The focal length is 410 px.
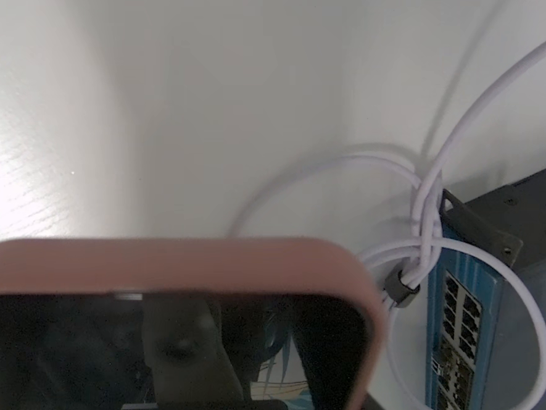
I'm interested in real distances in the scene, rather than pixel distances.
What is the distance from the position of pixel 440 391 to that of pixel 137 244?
1.176 ft

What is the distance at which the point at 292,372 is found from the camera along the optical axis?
0.273 ft

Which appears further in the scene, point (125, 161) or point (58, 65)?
point (125, 161)

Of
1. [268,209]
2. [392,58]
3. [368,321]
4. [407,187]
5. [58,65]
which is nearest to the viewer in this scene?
[368,321]

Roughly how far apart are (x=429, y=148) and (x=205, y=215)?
0.378 feet

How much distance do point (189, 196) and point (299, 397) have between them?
111mm

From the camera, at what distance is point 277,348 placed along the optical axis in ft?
0.260

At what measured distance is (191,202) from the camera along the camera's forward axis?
18.6cm

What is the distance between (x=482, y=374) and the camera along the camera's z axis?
29.7 centimetres

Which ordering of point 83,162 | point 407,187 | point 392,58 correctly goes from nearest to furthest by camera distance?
point 83,162 → point 392,58 → point 407,187

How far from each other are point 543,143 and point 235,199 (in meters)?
0.171

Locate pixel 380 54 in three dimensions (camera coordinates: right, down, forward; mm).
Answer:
(42, -59, 184)

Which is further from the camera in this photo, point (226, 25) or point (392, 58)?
point (392, 58)

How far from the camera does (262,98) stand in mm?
171

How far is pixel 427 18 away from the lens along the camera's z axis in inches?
7.22

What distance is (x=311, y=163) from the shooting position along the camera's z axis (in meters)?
0.203

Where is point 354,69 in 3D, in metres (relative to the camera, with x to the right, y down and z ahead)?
(0.032, -0.053, 0.182)

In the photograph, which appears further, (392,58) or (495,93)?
(495,93)

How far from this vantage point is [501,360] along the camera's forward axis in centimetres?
28.9

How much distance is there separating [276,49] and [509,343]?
210 mm

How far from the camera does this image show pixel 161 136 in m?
0.160

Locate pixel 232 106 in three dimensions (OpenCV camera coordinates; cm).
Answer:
(-1.7, -3.7, 16.7)

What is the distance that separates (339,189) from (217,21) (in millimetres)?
106
